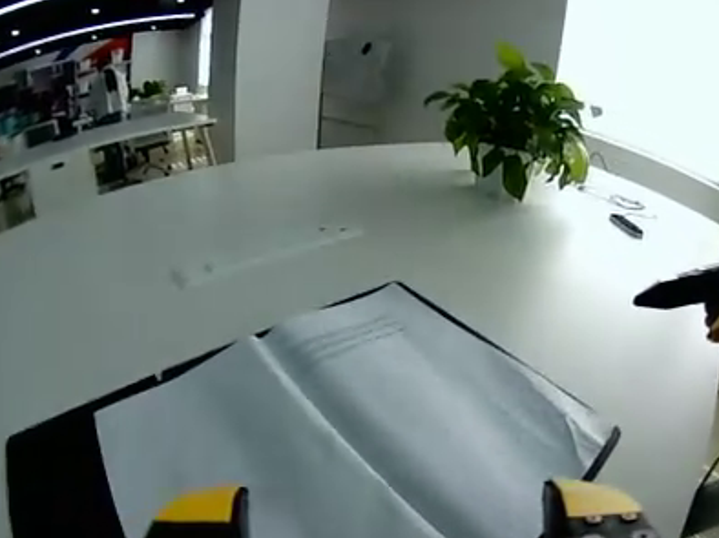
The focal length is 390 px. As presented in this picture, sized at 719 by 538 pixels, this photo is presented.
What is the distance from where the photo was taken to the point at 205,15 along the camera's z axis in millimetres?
5403

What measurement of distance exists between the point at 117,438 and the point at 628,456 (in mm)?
439

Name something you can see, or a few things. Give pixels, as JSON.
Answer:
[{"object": "folder", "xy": [52, 486]}]

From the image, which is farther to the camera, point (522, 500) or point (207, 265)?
point (207, 265)

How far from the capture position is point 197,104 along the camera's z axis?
14.849 ft

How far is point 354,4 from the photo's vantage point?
3013mm

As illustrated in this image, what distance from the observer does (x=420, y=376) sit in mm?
324

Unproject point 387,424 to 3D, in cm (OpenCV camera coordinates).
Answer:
(2.0, 11.7, 27.5)

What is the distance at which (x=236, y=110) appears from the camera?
2.53 m

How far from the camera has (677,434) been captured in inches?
10.13

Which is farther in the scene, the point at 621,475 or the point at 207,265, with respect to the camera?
the point at 207,265

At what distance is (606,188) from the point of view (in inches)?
46.98

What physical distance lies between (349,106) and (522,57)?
291.8 centimetres

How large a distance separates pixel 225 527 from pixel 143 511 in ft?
0.67

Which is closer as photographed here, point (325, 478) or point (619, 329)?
point (325, 478)

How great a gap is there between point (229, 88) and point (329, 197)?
228.2 centimetres

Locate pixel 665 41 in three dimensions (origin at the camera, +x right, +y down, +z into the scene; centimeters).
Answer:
(172.0, -143.8, 142.5)

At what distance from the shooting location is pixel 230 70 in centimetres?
241.4
